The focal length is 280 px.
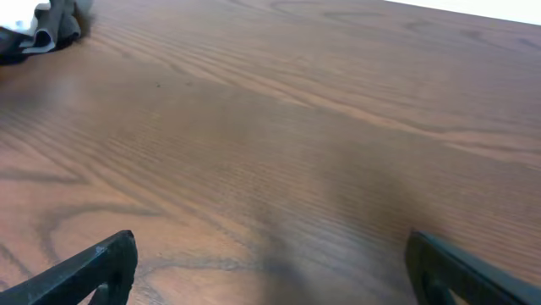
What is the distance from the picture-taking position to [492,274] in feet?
0.212

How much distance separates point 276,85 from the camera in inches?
13.61

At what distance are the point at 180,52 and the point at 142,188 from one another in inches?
8.88

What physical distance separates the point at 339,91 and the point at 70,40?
40.1 centimetres

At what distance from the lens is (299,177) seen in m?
0.257

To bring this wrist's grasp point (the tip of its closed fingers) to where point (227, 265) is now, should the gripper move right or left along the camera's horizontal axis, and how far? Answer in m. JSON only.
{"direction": "left", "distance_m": 0.030}

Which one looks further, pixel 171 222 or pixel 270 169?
pixel 270 169

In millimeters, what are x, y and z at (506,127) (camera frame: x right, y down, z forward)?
(265, -26, 301)

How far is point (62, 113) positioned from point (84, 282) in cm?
31.3

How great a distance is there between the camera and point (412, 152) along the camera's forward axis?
278mm

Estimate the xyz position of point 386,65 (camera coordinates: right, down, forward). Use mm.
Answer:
(163, -117, 375)

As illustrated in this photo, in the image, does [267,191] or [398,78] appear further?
[398,78]

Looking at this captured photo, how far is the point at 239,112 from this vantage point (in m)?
0.313

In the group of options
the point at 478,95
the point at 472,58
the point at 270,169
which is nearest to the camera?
the point at 270,169

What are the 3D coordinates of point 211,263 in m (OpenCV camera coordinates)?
(-0.043, 0.084, 0.207)

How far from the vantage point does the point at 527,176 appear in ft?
0.851

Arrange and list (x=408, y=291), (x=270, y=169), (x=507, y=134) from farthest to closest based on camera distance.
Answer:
(x=507, y=134)
(x=270, y=169)
(x=408, y=291)

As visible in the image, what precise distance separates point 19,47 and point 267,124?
1.206 ft

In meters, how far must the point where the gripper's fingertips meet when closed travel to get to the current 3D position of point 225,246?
0.131

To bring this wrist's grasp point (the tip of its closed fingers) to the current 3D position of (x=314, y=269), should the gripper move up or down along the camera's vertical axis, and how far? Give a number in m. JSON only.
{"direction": "down", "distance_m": 0.054}

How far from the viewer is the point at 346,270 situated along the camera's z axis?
0.204 m

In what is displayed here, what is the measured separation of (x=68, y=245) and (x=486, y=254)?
1.077 feet

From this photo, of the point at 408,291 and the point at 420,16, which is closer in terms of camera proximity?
the point at 408,291

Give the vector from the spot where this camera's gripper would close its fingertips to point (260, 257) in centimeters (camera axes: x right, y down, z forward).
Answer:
(-0.5, 4.6, 11.6)

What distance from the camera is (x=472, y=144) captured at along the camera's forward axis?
0.286 m

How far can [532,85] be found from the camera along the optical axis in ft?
1.143

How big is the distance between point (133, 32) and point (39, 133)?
0.715 ft
